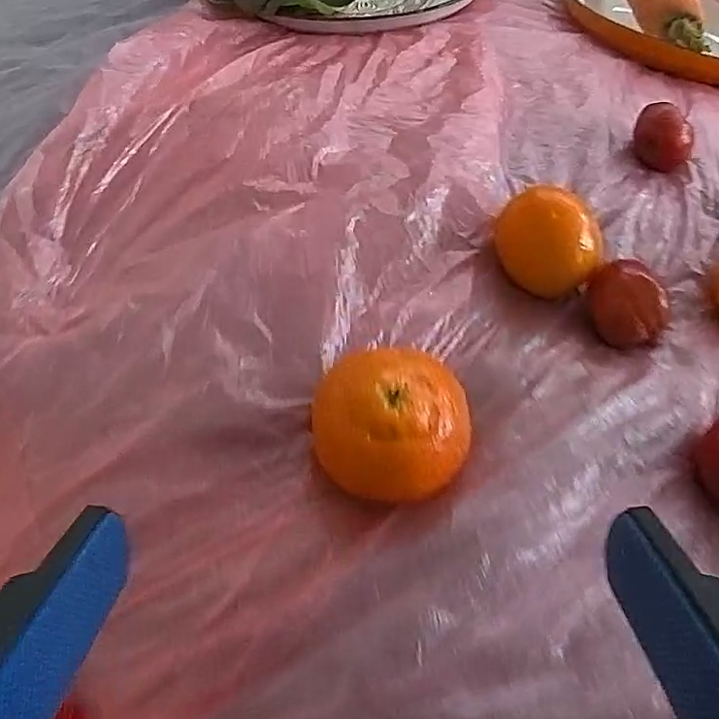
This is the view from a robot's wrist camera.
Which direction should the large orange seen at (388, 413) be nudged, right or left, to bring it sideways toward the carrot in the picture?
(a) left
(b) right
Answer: b
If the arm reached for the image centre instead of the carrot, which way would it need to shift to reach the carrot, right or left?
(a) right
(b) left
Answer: a
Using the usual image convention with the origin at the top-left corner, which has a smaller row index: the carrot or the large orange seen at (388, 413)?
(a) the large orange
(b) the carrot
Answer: b
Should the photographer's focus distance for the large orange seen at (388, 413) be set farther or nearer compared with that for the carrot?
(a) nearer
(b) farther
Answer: a
